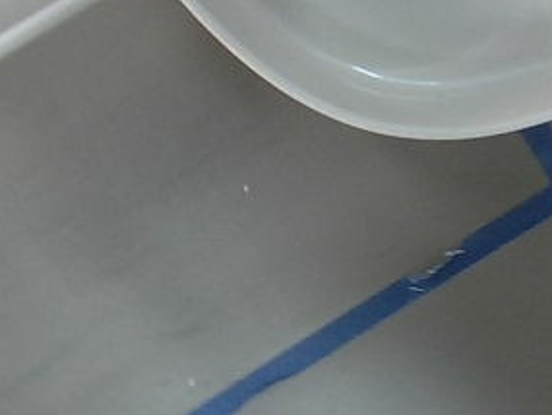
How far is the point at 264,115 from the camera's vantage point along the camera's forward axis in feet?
0.986

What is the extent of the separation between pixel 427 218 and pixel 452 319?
0.118ft

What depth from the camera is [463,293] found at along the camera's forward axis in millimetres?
306

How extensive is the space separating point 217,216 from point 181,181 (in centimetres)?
1.7

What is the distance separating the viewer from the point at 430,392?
312mm

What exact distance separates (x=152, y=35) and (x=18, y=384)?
13.2cm

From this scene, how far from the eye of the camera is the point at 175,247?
12.16 inches

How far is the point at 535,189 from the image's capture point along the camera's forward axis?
0.984ft

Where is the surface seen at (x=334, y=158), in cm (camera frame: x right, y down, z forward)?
(1.9, -1.7, 30.2)

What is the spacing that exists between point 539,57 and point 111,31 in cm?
14.0

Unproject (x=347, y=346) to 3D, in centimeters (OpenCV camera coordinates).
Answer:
(2.5, 4.8, 31.0)

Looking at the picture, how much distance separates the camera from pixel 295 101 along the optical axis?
0.299 metres

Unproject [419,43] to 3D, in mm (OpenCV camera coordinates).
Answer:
(46, -53, 292)

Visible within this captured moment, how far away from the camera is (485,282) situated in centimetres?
30.5

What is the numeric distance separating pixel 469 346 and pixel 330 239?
6.1 centimetres

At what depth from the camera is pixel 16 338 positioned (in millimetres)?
315

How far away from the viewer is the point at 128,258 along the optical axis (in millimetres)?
310

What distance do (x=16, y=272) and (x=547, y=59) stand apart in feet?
0.632
